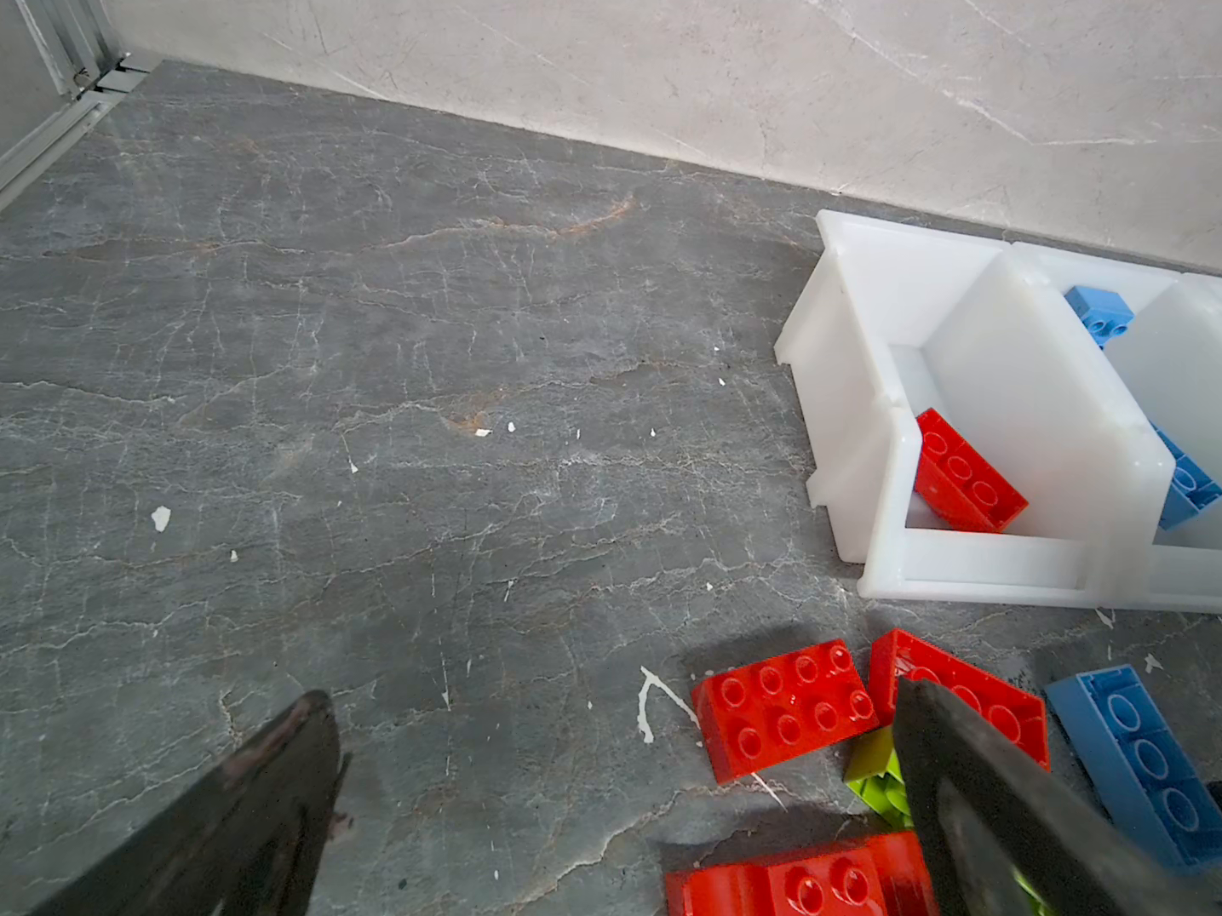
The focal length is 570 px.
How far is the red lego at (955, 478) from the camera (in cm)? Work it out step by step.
Physical size ≈ 4.0 cm
Edges: (928, 506), (979, 454)
Size in the image = √((979 − 928)² + (506 − 454)²) = 73 px
Depth = focal length × physical size ÷ size in the image = 570 × 4.0 ÷ 73 = 31.2 cm
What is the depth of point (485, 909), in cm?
18.0
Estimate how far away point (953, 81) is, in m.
0.46
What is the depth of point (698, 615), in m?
0.25
